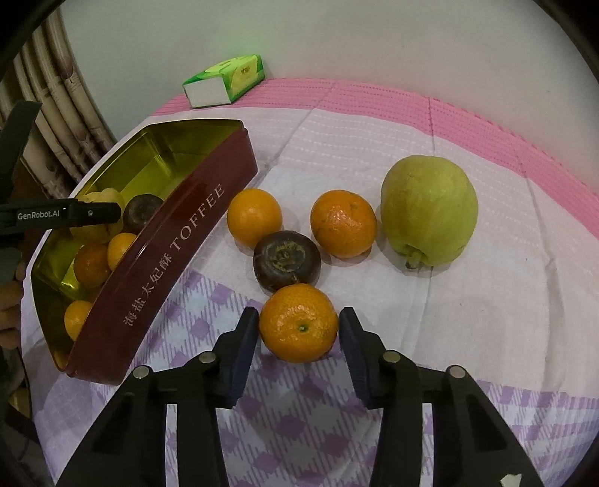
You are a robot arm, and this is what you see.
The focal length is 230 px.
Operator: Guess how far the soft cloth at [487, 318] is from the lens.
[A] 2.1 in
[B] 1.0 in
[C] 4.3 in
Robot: C
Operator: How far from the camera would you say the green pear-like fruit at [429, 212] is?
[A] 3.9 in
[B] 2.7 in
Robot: A
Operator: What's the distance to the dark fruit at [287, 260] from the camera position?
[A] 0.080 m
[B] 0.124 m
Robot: B
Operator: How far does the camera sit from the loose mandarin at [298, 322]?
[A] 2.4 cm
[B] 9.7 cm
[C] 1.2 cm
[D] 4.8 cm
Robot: B
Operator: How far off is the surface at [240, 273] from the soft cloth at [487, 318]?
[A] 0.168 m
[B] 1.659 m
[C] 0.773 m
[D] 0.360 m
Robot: A
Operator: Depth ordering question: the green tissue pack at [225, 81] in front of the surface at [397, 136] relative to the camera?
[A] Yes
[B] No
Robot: B
